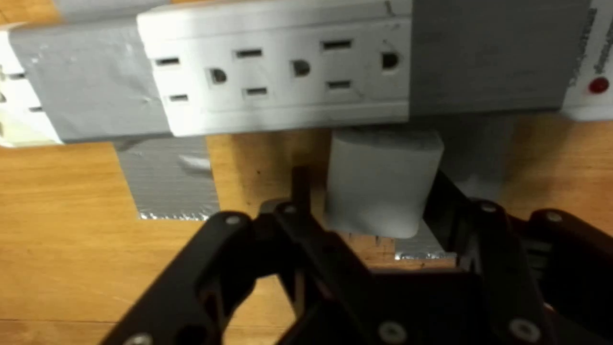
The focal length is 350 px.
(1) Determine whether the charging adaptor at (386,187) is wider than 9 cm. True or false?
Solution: false
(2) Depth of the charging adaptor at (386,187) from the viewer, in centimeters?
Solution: Somewhere near 13.7 cm.
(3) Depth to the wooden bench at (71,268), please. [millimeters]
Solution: Depth: 225 mm.
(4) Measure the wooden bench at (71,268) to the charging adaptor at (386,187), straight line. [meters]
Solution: roughly 0.209 m
